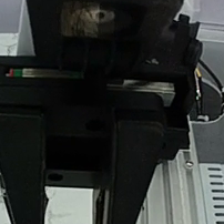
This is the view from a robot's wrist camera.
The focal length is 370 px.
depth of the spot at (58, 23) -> about 90 millimeters
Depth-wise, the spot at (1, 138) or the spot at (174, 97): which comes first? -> the spot at (1, 138)
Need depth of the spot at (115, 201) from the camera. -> about 126 millimeters
